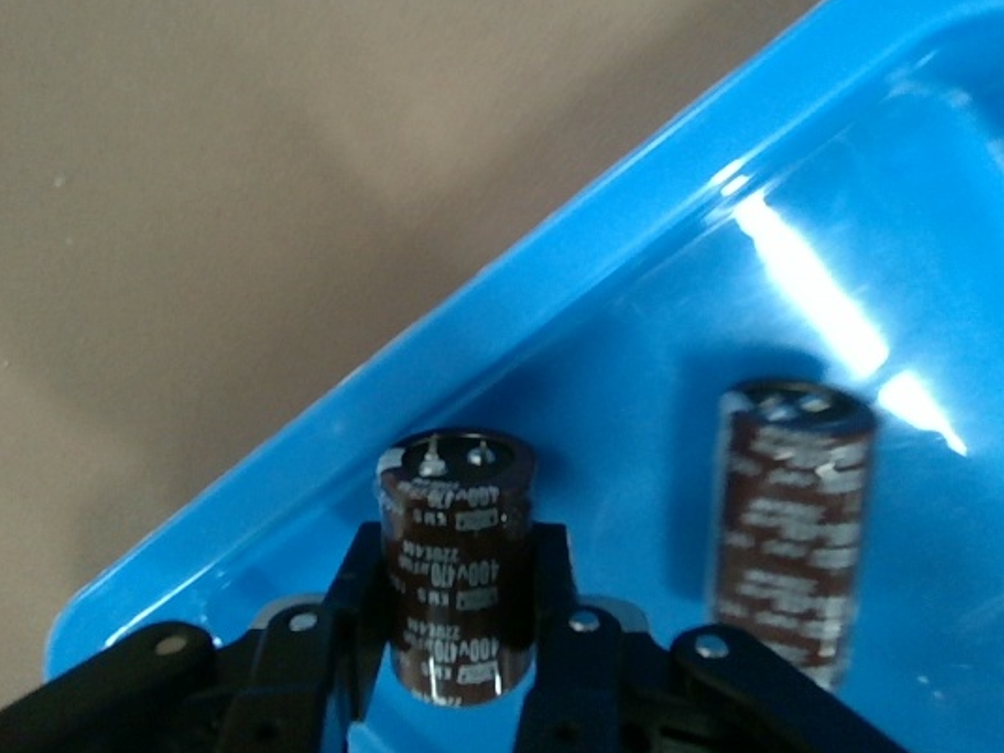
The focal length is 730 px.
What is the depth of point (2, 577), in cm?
19.4
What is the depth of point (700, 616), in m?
0.175
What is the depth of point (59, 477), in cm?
18.3
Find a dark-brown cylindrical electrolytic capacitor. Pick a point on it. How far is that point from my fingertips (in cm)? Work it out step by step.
Where the fingertips would meet: pixel (461, 591), depth: about 16.4 cm
Dark-brown cylindrical electrolytic capacitor: pixel (455, 562), depth: about 12.9 cm
Forward = object depth - fingertip depth = 12.9 - 16.4 = -3.5 cm
Right of the fingertips: about 0.1 cm
Down from the fingertips: about -1.8 cm
Straight-line distance = sqrt(forward^2 + right^2 + down^2) = sqrt((-3.5)^2 + 0.1^2 + (-1.8)^2) = 3.9 cm
